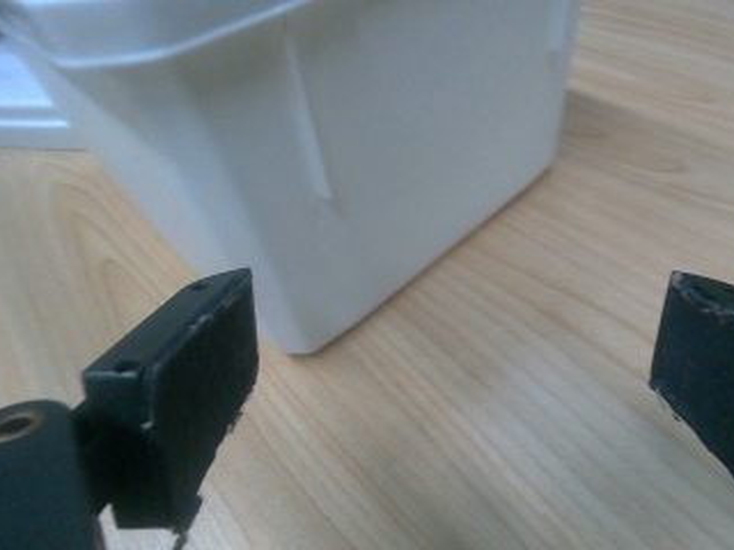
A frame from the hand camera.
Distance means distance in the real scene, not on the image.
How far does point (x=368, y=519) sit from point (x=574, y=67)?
~280 millimeters.
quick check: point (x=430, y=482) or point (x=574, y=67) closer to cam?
Point (x=430, y=482).
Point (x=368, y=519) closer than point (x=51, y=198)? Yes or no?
Yes.
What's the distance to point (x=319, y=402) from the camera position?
~172 millimeters.
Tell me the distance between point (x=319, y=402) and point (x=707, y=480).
~119 millimeters.
